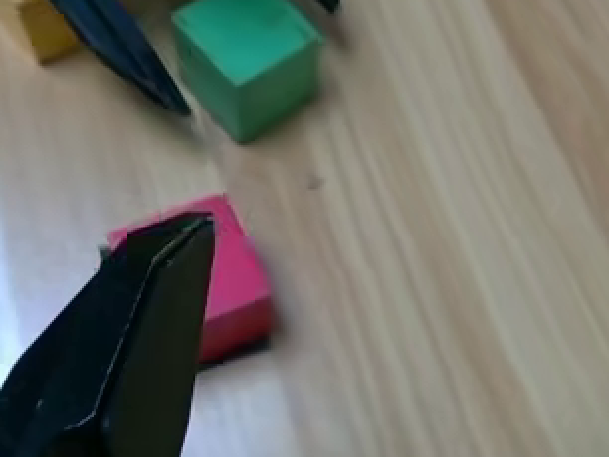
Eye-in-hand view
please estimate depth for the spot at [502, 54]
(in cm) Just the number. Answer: 34.1
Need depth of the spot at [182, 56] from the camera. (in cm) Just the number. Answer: 31.3
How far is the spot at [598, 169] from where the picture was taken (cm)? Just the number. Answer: 31.4
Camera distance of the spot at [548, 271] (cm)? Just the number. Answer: 29.3
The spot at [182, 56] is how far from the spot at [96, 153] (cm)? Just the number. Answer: 5.1
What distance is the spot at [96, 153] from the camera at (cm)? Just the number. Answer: 31.2
